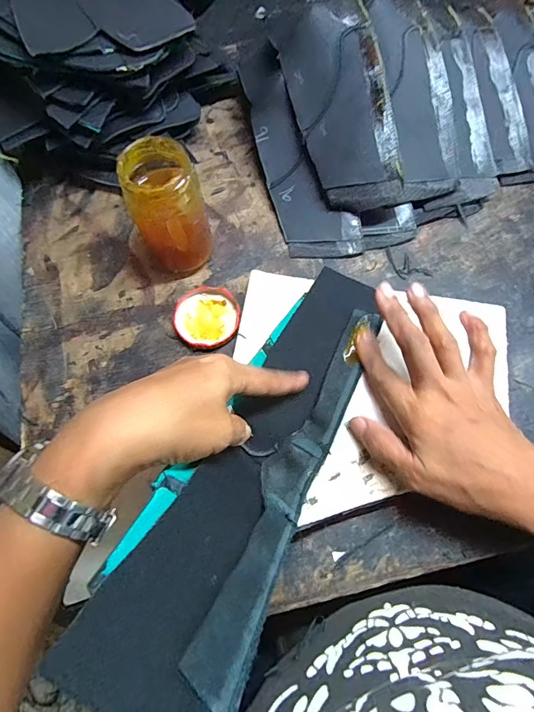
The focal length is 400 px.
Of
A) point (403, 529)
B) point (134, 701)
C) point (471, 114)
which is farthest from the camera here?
point (471, 114)

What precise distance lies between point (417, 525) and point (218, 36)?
2.084 feet

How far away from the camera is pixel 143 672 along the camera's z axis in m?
0.140

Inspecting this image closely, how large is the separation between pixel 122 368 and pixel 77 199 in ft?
0.679

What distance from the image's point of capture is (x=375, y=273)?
15.13 inches

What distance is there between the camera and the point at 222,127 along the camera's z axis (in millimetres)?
459

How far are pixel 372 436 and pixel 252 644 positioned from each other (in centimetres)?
15.1

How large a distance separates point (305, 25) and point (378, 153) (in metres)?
0.134

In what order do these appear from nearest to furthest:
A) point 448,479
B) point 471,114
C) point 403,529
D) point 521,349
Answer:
point 448,479 < point 403,529 < point 521,349 < point 471,114

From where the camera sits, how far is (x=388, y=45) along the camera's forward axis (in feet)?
1.199

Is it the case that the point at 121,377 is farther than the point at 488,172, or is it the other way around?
the point at 488,172

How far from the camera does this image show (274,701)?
257mm

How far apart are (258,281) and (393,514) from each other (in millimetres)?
222

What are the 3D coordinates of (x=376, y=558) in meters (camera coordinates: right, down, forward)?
(0.081, 0.149, 0.294)

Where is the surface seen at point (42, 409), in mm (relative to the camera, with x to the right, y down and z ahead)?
(-194, 46, 345)

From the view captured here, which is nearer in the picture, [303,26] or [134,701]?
[134,701]

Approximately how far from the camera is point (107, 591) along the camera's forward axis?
150 millimetres

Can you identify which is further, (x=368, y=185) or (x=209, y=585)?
(x=368, y=185)

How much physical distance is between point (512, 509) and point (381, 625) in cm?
11.5

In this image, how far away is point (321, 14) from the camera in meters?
0.353

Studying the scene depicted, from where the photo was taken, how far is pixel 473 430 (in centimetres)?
26.1

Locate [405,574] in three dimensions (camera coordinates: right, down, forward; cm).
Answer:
(10.1, 15.9, 29.1)

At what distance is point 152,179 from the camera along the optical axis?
1.066 ft
